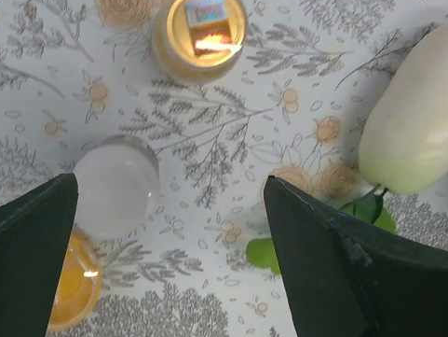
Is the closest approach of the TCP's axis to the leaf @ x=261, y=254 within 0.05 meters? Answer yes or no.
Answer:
no
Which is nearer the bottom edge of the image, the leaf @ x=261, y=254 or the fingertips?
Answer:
the leaf @ x=261, y=254
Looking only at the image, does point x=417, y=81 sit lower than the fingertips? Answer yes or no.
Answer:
no
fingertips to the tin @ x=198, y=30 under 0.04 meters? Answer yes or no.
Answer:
no
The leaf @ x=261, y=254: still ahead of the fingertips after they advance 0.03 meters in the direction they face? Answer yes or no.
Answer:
no
